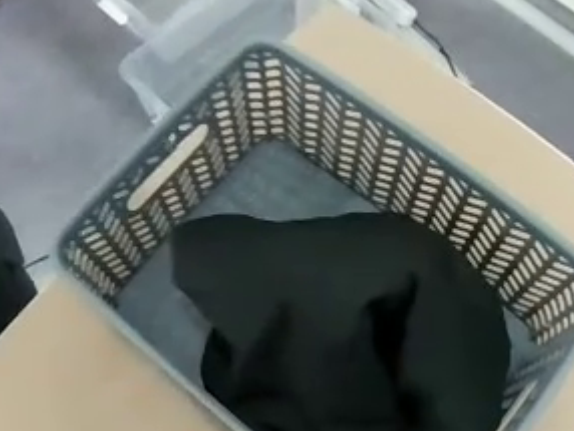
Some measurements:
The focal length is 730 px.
[INFO] point-to-point distance pixel (482, 291)–the crumpled black garment at (342, 343): 11.9 cm
[INFO] the crumpled black garment at (342, 343) range from camera: 36.8 cm
[INFO] distance camera to pixel (414, 103): 62.7 cm
[INFO] distance camera to pixel (245, 291): 39.5 cm
[INFO] farther object (pixel (173, 5) | pixel (482, 291)): pixel (173, 5)
